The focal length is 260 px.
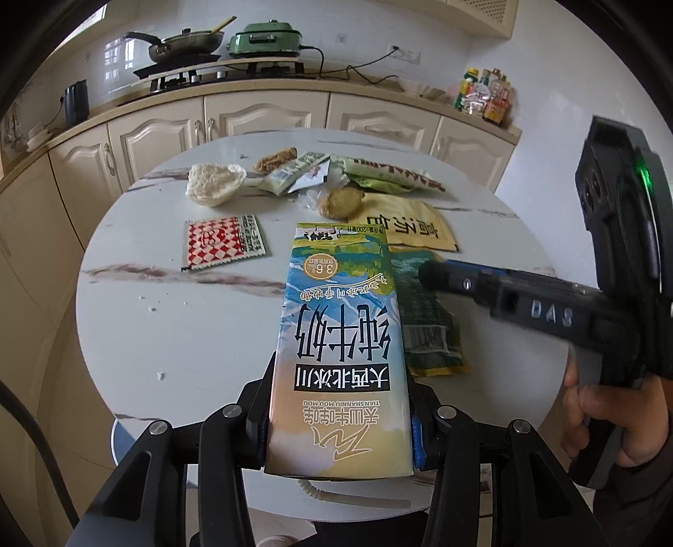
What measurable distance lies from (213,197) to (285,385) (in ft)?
0.609

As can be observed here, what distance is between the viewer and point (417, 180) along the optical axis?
27.6 centimetres

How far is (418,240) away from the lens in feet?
0.733

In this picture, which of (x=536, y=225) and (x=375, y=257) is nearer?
(x=375, y=257)

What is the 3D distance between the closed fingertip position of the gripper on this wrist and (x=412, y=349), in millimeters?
47

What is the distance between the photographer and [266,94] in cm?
60.5

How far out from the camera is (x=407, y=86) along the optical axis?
0.903m

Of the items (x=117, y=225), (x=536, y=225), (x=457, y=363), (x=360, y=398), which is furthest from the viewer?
(x=536, y=225)

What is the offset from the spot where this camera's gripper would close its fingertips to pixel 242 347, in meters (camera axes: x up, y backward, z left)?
(0.006, -0.008, 0.054)

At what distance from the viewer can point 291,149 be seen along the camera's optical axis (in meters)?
0.283

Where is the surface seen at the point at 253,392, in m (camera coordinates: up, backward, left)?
(-0.035, -0.088, 0.031)

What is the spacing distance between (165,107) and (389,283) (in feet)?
3.020

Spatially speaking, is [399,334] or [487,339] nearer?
[399,334]

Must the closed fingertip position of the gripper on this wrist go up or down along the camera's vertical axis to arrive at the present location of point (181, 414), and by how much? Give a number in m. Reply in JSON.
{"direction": "down", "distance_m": 0.026}

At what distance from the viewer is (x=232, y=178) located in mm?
212

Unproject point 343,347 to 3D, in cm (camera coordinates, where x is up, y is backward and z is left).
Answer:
(-1.9, -9.6, -0.2)

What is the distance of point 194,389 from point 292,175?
211 mm

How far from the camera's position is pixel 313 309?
105 mm

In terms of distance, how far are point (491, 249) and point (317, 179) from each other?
0.193 meters

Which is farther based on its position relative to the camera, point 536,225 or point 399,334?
point 536,225

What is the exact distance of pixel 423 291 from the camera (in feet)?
0.580

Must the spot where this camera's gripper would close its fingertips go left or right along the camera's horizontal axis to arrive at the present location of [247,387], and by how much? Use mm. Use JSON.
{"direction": "left", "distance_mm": 34}

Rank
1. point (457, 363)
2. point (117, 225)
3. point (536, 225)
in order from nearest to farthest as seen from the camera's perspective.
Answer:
point (457, 363), point (117, 225), point (536, 225)

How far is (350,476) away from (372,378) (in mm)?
35

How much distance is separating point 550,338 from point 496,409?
0.346 ft

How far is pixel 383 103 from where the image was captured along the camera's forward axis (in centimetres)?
68.1

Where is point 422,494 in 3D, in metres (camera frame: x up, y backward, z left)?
(-0.101, -0.101, -0.042)
